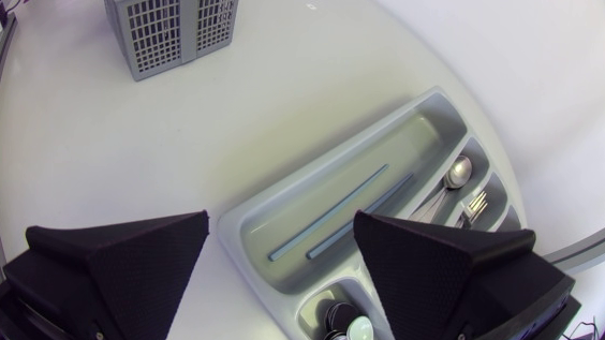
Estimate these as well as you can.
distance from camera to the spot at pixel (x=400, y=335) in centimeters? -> 6.8 centimeters from the camera.
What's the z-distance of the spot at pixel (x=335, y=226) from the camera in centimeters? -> 23.4 centimeters from the camera.
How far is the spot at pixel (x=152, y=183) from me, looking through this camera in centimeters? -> 19.4 centimeters.
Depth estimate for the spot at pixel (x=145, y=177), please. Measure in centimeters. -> It's roughly 19.4 centimeters from the lens.
